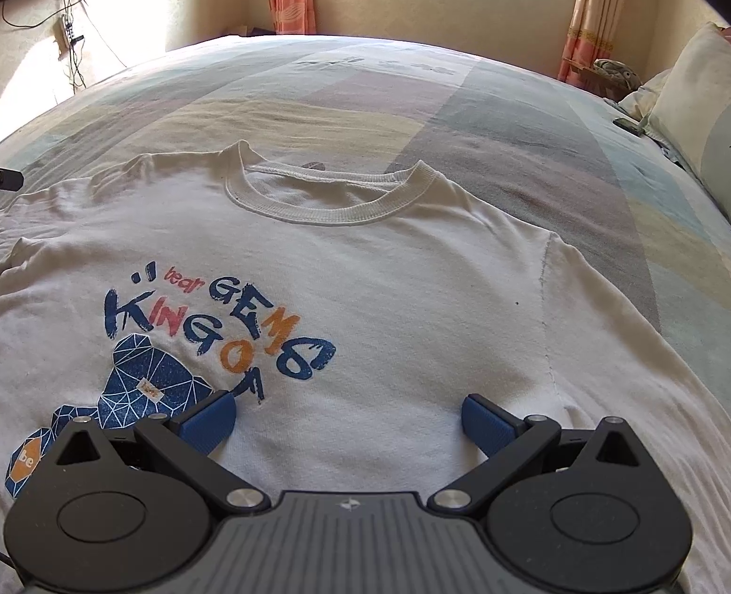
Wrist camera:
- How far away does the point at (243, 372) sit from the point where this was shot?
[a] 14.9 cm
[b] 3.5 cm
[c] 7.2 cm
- a
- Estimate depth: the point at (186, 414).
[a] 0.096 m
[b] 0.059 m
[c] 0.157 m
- a
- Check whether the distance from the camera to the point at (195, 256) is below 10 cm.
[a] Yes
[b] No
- b
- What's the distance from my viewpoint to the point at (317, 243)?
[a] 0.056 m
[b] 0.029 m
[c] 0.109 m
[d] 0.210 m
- d
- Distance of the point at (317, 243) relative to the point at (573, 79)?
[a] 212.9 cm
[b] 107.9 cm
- a
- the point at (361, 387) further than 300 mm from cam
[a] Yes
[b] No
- b
